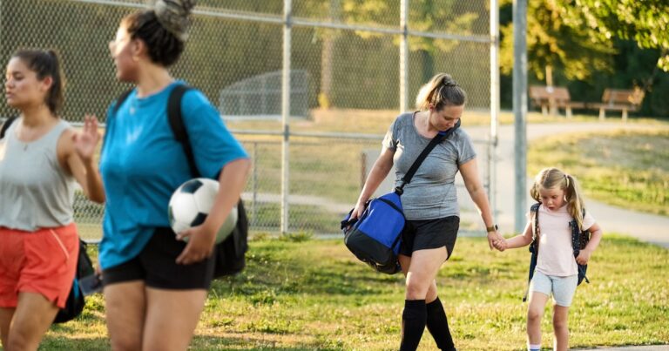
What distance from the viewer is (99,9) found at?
27.6m

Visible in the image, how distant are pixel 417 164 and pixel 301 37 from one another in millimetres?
17929

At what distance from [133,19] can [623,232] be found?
31.7 meters

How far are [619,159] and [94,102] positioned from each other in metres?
36.1

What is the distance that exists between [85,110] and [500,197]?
2090cm

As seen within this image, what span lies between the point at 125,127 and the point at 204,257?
0.63m

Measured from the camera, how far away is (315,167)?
34344 millimetres

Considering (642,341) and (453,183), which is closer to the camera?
(453,183)

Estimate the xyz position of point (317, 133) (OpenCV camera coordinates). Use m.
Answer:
(-0.21, -0.52, 28.81)

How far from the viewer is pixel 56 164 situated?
9937mm

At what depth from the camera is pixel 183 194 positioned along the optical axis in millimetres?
8039

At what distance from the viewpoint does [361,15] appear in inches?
1238

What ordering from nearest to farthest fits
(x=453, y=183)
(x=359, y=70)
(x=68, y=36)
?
1. (x=453, y=183)
2. (x=68, y=36)
3. (x=359, y=70)

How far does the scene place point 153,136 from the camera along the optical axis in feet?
27.2

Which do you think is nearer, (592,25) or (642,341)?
(642,341)

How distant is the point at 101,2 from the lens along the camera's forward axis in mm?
26062

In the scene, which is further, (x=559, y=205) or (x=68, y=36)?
(x=68, y=36)

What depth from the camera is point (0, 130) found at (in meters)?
10.5

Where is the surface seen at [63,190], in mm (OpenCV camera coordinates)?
(-1171, 64, 10062)

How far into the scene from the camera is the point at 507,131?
2650 inches

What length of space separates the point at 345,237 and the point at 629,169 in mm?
45175

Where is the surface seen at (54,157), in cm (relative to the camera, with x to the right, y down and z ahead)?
(-119, -8, 991)

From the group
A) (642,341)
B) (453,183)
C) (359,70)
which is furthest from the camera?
(359,70)
